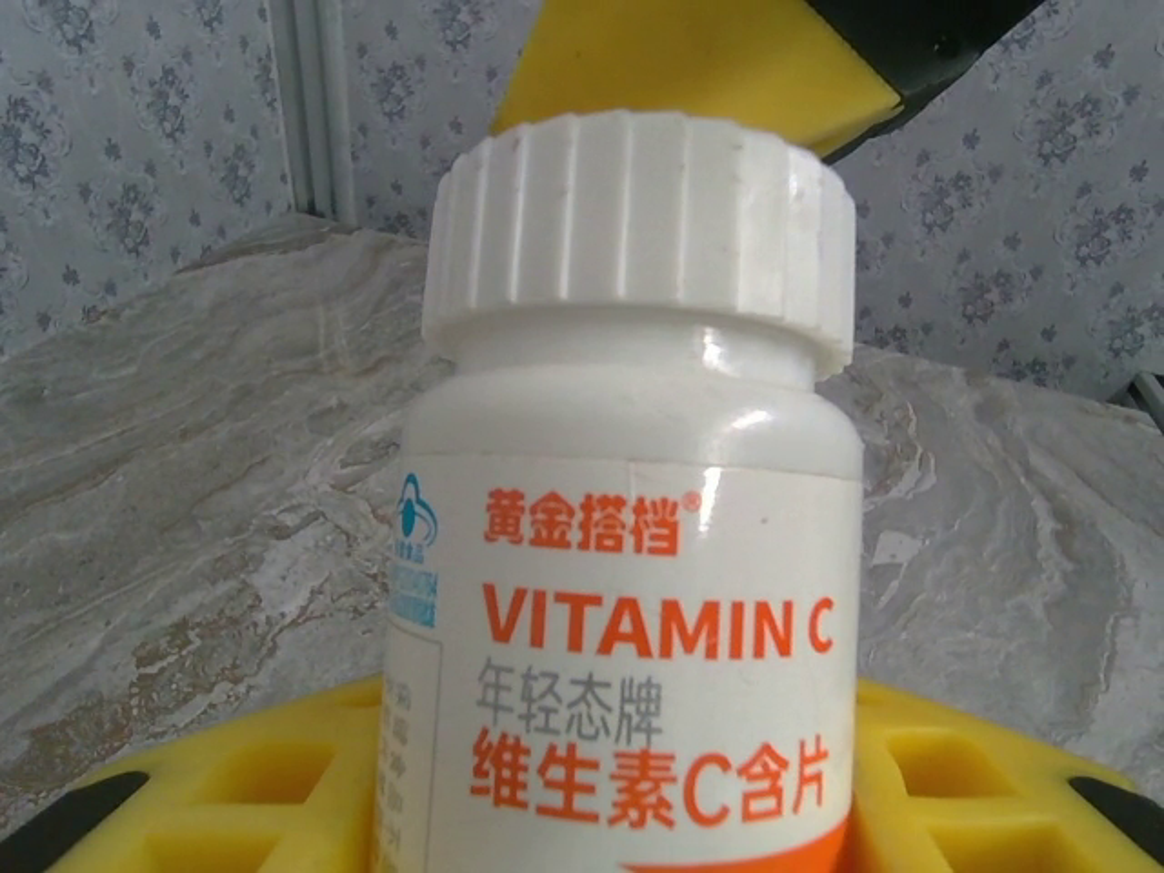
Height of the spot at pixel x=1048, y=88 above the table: 18.4 cm
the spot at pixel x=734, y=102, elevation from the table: 22.7 cm
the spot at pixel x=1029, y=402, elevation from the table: 0.0 cm
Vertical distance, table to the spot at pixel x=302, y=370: 0.0 cm
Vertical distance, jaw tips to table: 16.4 cm
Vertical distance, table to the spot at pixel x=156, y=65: 12.3 cm
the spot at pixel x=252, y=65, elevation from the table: 10.9 cm
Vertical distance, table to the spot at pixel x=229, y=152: 5.3 cm
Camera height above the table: 24.8 cm
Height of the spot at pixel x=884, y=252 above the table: 5.0 cm
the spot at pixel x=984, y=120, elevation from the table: 15.8 cm
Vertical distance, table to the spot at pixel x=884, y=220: 7.5 cm
